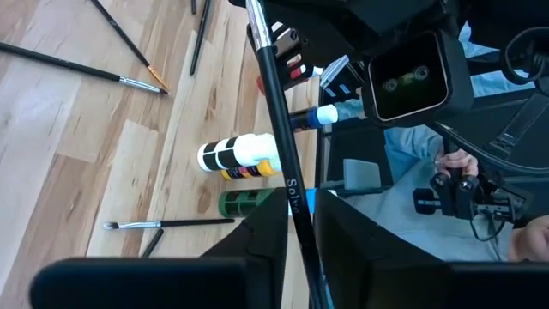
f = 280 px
The distance from the camera to the spot at (128, 96) comes out to 10.6 in.
The distance from the camera to the spot at (15, 98) comes out to 8.0 in.
The distance from the camera to the spot at (411, 124) comes out to 6.6 in.
